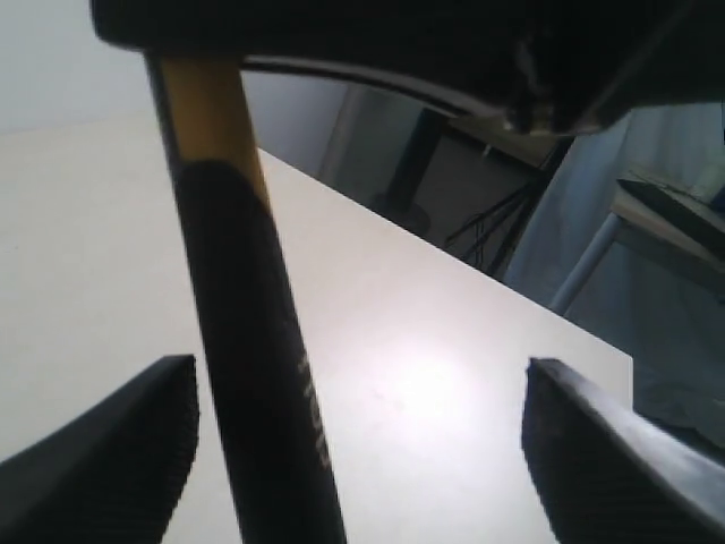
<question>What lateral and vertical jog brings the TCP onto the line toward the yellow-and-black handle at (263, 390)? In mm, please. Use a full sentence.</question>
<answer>Pointing the fingers straight at the yellow-and-black handle calls for a shift of 16 mm to the left and 22 mm up.</answer>
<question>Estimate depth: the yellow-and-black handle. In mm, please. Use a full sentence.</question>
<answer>The estimated depth of the yellow-and-black handle from the camera is 84 mm.</answer>
